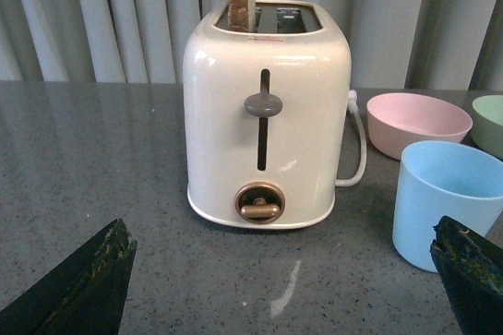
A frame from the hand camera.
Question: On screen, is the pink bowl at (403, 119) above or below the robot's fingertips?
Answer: Above.

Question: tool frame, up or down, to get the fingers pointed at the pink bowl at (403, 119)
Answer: Down.

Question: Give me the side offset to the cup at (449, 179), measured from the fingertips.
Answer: Right 16.1cm.

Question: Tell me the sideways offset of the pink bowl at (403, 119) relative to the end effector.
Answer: Right 20.7cm.

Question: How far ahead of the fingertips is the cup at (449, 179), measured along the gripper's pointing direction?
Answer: 16.9cm.

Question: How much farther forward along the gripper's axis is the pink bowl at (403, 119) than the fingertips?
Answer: 36.4cm.

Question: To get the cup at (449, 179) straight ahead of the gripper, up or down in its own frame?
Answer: Down.

